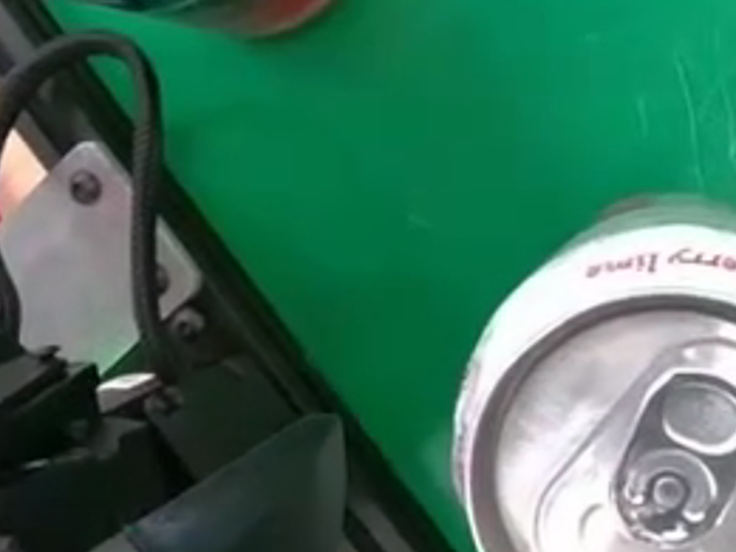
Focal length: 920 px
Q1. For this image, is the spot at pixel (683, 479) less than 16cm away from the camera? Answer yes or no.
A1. yes

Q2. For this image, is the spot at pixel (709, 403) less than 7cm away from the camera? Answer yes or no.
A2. no

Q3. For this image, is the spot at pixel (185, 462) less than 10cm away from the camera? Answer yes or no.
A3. no

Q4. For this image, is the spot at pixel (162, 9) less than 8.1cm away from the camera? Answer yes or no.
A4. no

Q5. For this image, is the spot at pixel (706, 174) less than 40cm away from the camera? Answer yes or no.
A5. yes

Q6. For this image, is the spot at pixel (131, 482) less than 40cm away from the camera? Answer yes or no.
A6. yes

